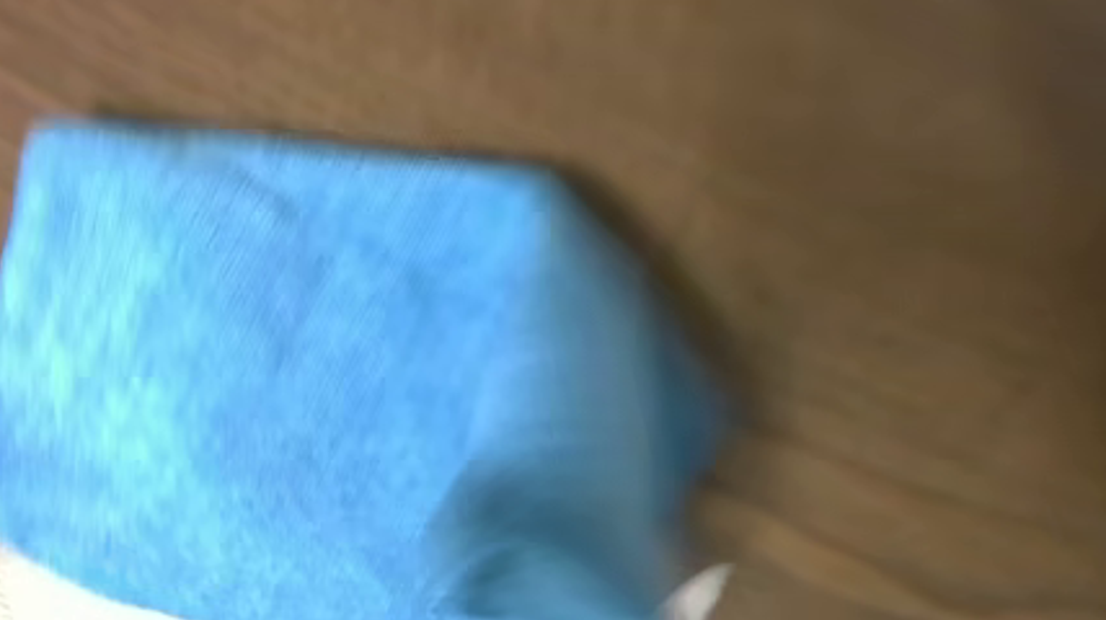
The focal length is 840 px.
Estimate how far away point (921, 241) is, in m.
0.302
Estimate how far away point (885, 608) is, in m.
0.312
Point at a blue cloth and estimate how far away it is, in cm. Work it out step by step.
Pixel: (329, 417)
Endpoints: (2, 269), (677, 505)
Size in pixels = √((677 - 2)² + (505 - 269)²) = 715 px
Actual size ≈ 24.6 cm
Distance = focal length · actual size / size in pixels = 840 · 24.6 / 715 = 28.9 cm
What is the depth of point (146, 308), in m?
0.286
